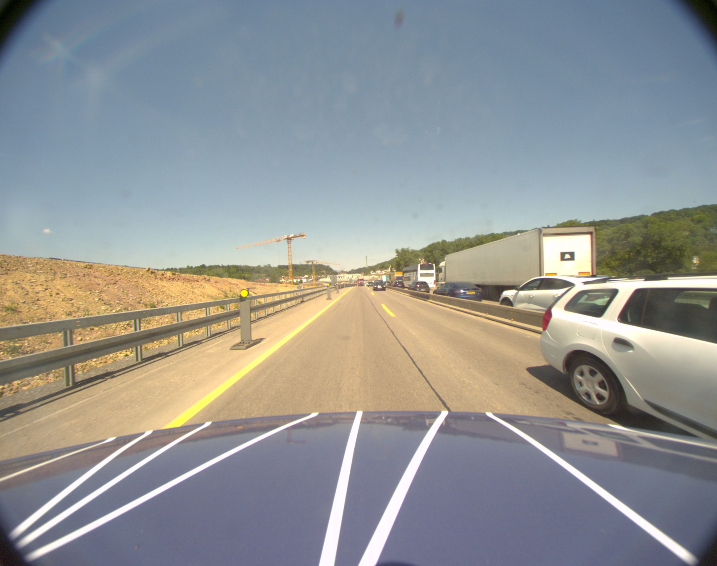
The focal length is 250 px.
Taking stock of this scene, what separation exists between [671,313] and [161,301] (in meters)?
18.9

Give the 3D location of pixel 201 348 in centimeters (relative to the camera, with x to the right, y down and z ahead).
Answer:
(-457, 180, 728)

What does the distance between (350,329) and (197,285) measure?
55.3ft

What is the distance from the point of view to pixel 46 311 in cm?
911

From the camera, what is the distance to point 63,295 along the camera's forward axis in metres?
10.4

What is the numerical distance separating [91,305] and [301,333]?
32.1 ft

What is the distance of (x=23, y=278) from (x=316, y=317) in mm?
11477

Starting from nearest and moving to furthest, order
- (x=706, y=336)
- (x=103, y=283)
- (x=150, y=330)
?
(x=706, y=336), (x=150, y=330), (x=103, y=283)

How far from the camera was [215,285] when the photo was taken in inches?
883

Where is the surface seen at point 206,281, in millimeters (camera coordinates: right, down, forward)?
(-13376, -376, 21999)

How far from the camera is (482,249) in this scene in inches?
700

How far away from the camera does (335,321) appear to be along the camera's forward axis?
1097 centimetres

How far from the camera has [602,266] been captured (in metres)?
11.7

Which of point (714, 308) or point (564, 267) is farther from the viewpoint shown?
point (564, 267)

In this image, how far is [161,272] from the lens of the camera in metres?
18.3

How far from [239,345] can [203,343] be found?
2.14 m

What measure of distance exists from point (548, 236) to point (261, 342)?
522 inches

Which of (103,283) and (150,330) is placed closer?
(150,330)

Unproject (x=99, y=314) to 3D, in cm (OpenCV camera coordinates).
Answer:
(-1081, 118, 1048)

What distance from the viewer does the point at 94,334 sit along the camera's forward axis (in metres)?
4.58

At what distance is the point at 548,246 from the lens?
44.6ft

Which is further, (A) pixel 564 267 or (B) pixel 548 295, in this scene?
(A) pixel 564 267

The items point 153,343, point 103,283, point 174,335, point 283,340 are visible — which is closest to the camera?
point 153,343
